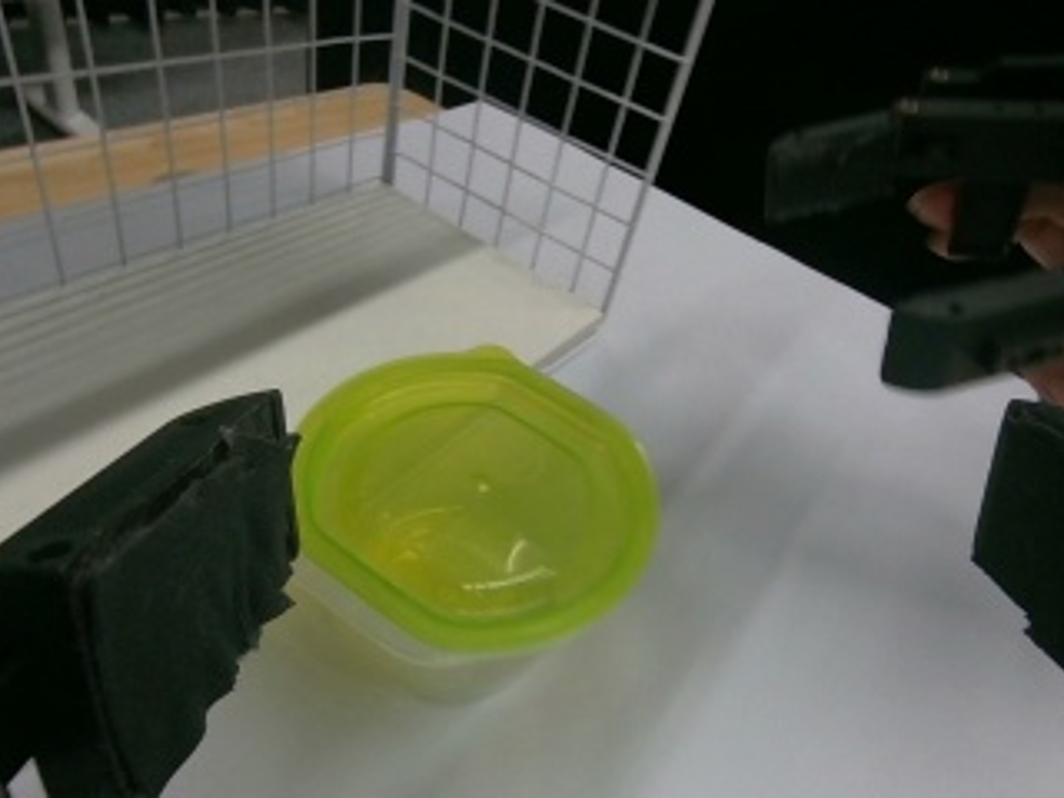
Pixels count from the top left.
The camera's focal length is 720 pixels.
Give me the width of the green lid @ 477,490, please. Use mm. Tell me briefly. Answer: 100 millimeters
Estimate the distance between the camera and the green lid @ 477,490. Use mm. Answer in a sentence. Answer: I'd estimate 214 millimeters.
